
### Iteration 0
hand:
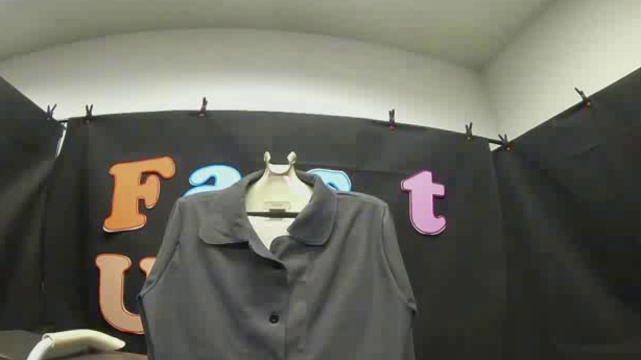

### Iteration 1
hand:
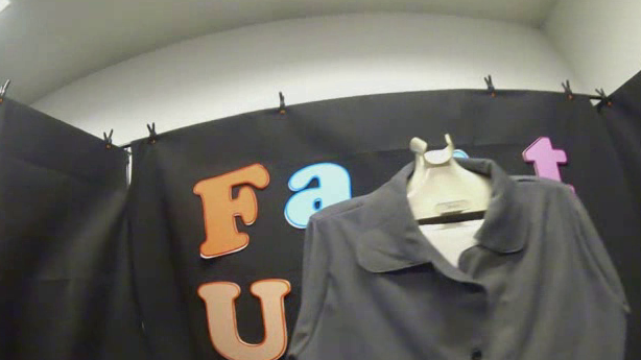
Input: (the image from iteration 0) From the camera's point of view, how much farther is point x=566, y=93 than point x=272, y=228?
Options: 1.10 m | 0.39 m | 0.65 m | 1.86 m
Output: 1.10 m
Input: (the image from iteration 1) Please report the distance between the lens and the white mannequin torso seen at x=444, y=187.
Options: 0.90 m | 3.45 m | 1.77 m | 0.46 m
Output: 0.46 m
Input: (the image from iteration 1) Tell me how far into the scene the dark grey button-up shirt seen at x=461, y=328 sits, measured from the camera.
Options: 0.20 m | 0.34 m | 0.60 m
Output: 0.34 m
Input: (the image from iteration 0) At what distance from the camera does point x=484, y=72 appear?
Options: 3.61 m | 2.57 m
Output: 2.57 m
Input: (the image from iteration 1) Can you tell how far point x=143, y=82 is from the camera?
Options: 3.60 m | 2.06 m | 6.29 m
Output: 2.06 m
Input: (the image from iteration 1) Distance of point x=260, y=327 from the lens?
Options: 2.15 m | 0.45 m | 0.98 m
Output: 0.98 m
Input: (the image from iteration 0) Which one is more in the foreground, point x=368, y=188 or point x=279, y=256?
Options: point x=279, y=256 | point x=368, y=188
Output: point x=279, y=256
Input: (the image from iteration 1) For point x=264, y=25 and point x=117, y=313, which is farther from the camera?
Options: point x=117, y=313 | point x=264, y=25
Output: point x=264, y=25
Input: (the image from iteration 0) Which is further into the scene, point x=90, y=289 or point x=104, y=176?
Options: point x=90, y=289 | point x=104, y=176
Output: point x=104, y=176
